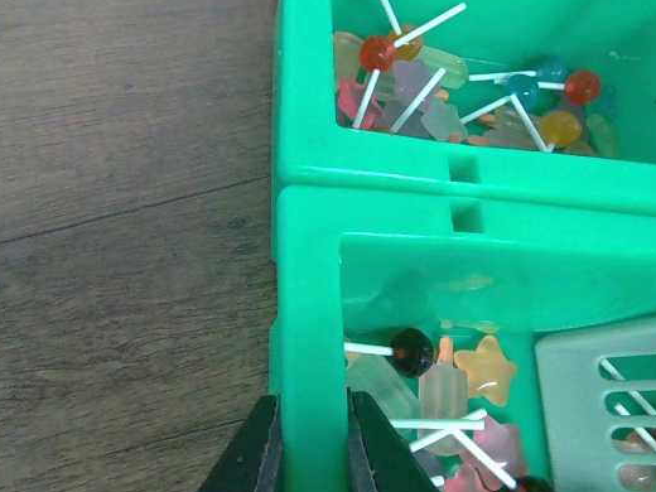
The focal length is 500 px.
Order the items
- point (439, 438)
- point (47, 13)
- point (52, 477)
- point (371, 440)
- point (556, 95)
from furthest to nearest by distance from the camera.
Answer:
1. point (556, 95)
2. point (47, 13)
3. point (439, 438)
4. point (52, 477)
5. point (371, 440)

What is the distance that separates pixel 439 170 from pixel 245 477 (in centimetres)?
6.2

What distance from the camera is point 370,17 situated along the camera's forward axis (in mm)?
193

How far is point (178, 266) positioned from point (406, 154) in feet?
0.301

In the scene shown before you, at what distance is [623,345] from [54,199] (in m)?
0.181

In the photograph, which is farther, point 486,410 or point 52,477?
point 486,410

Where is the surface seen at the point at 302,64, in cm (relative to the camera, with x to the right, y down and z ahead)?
(-0.5, -3.5, 9.4)

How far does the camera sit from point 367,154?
9.0 cm

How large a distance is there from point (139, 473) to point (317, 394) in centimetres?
8.5

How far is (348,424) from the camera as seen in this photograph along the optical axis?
0.078 metres

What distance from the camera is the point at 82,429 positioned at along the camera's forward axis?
13.3 centimetres

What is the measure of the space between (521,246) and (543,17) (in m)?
0.145

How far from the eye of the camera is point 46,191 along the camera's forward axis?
6.03 inches

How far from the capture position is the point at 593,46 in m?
0.206

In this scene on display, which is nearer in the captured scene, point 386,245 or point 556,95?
point 386,245

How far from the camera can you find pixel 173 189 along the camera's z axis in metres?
0.164

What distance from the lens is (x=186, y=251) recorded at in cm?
15.8

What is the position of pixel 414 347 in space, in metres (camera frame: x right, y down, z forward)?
(0.026, 0.030, 0.148)

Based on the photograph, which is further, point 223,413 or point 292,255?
point 223,413

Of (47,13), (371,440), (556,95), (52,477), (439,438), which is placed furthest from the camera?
(556,95)

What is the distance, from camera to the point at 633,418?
0.148m

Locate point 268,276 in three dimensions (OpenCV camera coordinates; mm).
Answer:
(-20, 10, 162)
